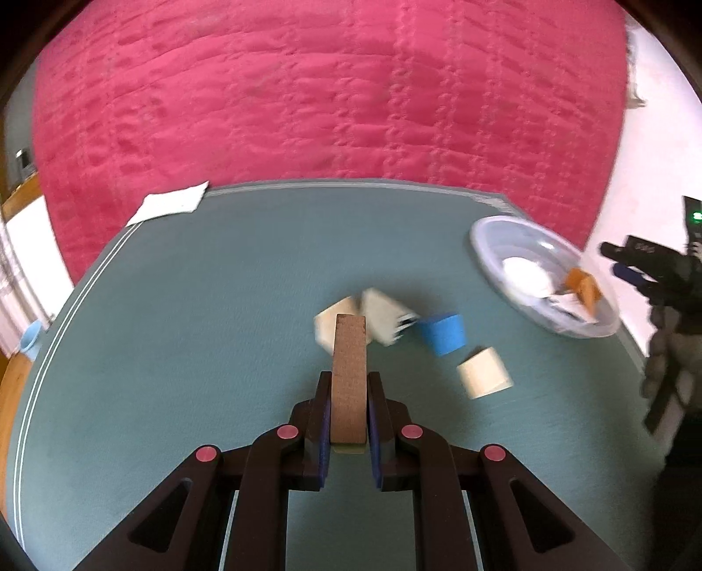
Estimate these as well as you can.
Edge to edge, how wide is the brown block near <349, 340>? 0.013 m
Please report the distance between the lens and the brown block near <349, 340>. 0.114 m
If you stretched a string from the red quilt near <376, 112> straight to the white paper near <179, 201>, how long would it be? 0.395 m
